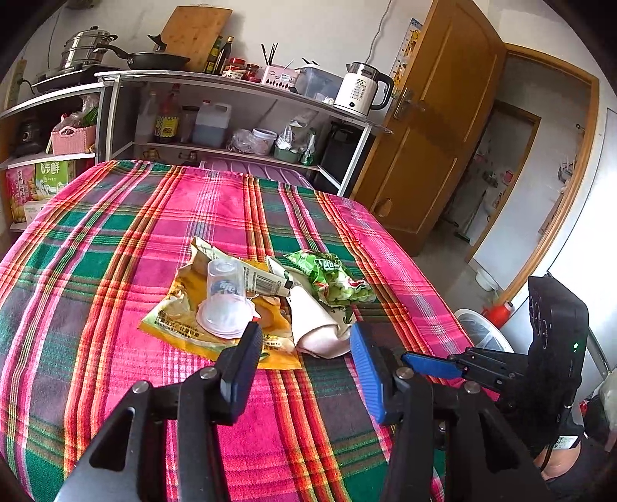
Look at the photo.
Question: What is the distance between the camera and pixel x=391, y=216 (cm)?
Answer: 132.4 centimeters

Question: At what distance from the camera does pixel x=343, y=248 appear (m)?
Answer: 0.331 meters

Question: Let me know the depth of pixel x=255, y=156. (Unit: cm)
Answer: 103.8 centimeters

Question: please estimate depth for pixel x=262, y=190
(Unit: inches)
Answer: 15.7 inches

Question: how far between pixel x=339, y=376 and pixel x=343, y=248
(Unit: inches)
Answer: 7.8 inches

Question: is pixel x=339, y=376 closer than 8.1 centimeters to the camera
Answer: no

